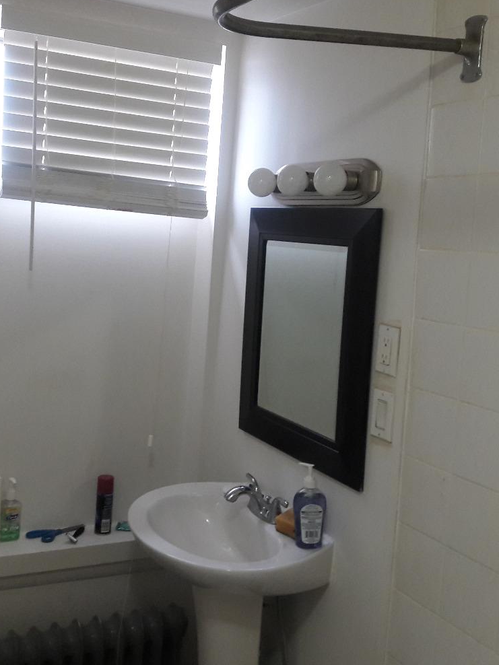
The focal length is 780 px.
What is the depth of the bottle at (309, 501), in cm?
196.4
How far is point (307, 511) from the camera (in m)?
1.938
